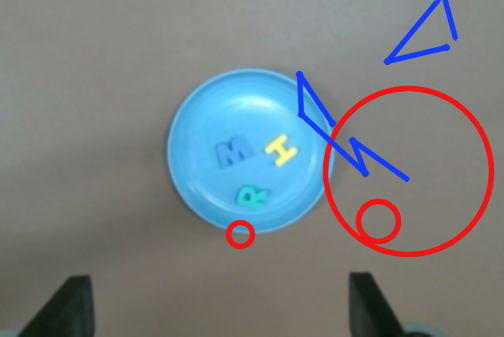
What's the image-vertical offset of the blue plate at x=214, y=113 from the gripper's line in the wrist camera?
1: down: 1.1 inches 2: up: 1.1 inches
2
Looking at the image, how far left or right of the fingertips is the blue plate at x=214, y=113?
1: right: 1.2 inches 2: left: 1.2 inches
2
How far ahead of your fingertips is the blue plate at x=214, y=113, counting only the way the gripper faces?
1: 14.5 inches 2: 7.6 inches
1
